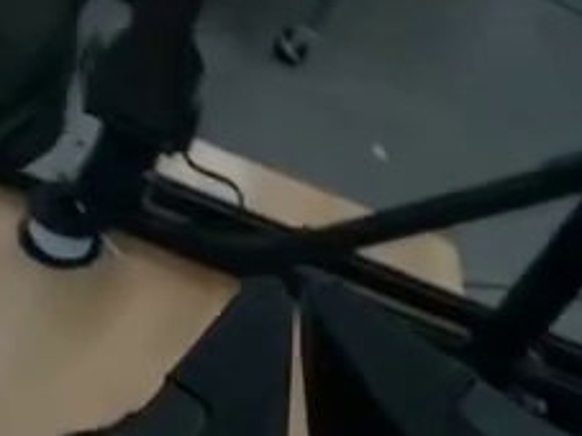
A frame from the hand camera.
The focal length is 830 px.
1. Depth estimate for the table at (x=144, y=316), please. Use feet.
The camera is 2.1 ft from the table at (x=144, y=316).
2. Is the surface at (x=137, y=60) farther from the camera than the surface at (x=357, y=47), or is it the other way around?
The more distant is the surface at (x=357, y=47).
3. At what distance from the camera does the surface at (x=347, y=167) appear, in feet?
8.1 ft or so.
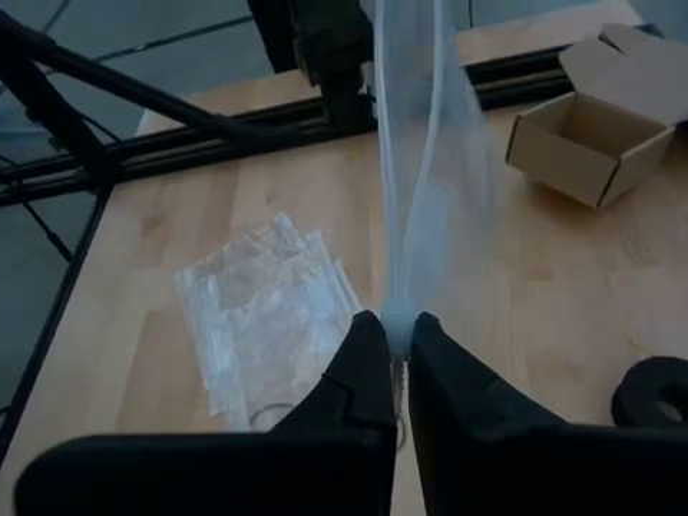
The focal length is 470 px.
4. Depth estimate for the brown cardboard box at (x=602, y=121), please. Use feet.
The camera is 1.5 ft from the brown cardboard box at (x=602, y=121).
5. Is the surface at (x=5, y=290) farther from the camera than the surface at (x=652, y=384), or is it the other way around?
The more distant is the surface at (x=5, y=290).
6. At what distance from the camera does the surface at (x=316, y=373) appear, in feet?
1.4 ft or so.
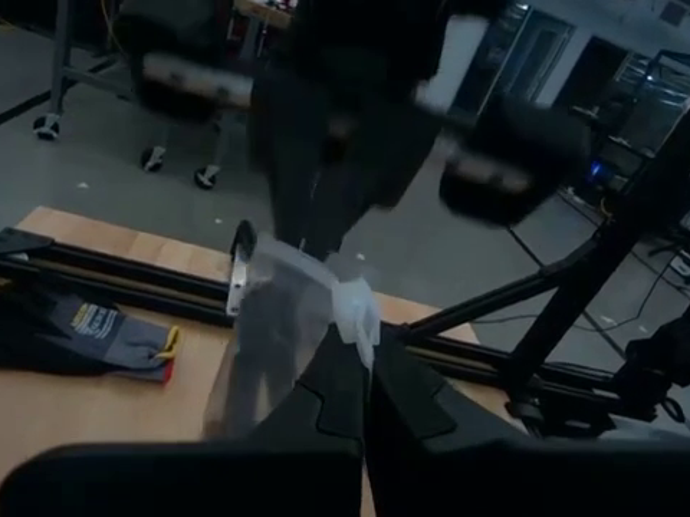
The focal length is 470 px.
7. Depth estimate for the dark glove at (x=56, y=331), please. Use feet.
The camera is 1.5 ft from the dark glove at (x=56, y=331).
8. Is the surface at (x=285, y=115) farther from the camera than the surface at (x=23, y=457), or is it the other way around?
The more distant is the surface at (x=23, y=457).
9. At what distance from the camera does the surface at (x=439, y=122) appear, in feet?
0.6 ft or so.
